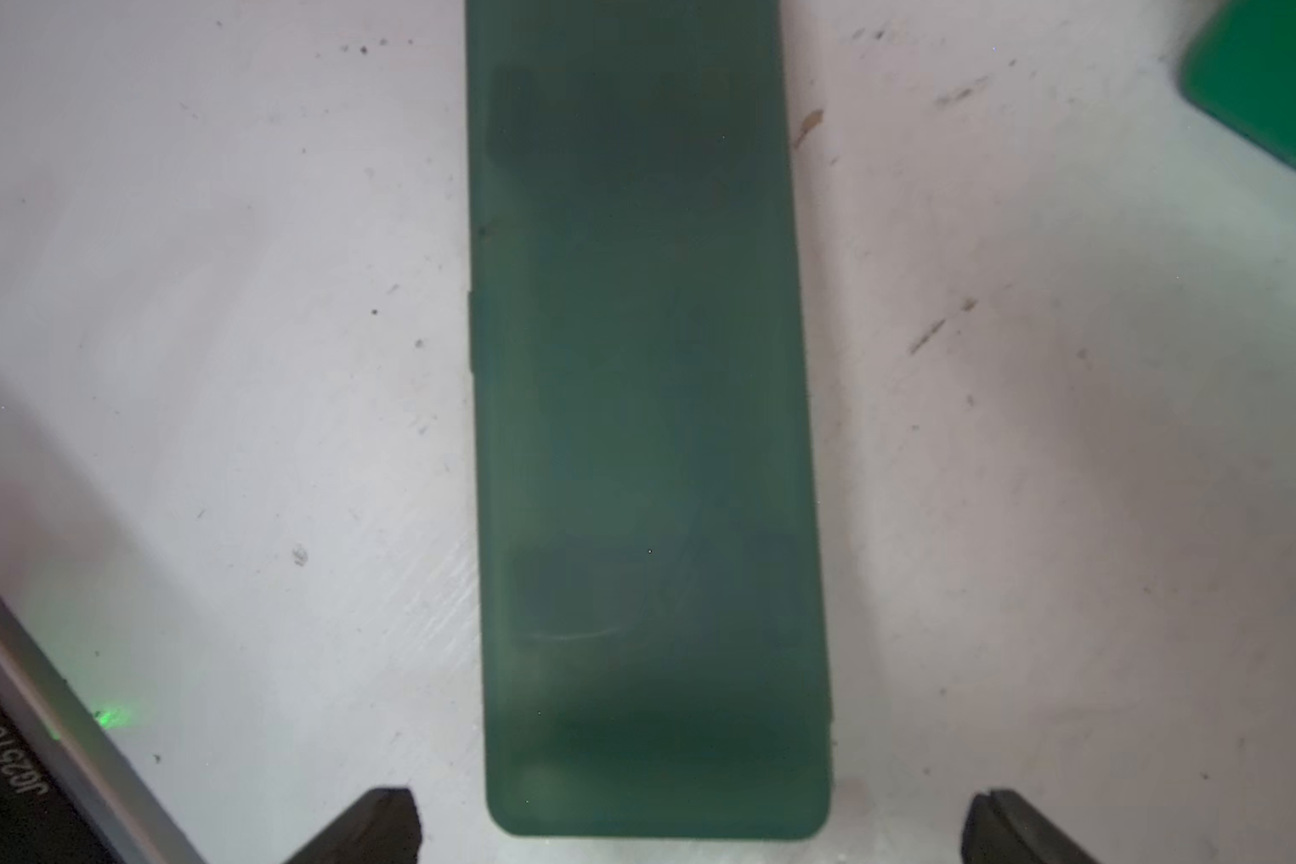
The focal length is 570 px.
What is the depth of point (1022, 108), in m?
0.133
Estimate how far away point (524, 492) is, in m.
0.124
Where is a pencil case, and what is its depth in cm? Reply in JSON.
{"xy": [637, 414], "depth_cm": 12.3}
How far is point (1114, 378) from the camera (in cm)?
12.6
